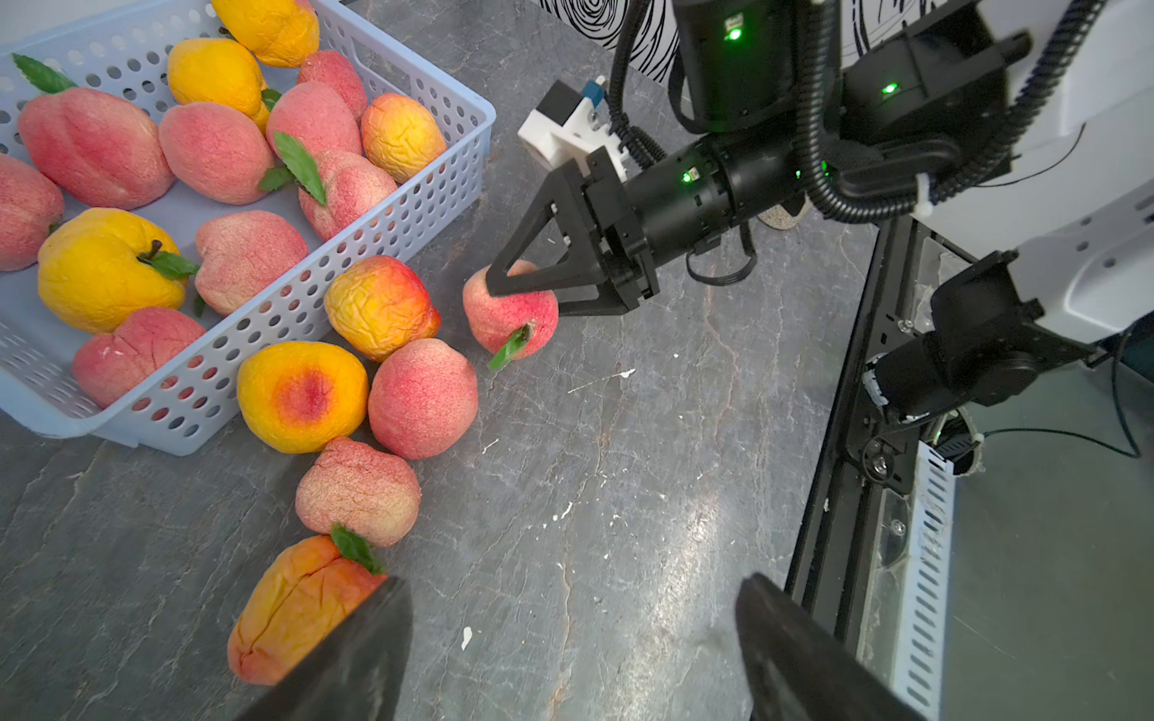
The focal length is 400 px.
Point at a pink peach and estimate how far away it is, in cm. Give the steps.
Position in the image: (512, 314)
Endpoints: (463, 298), (552, 335)
Apparent span = sqrt((552 - 463)^2 + (335 - 298)^2) = 96 px
Physical span: about 6.7 cm
Distance = focal length * physical span / apparent span = 400 * 6.7 / 96 = 27.9 cm
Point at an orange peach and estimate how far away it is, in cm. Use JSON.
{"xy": [294, 607], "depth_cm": 20.2}
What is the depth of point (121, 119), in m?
0.283
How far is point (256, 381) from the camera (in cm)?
23.0
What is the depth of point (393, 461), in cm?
25.0
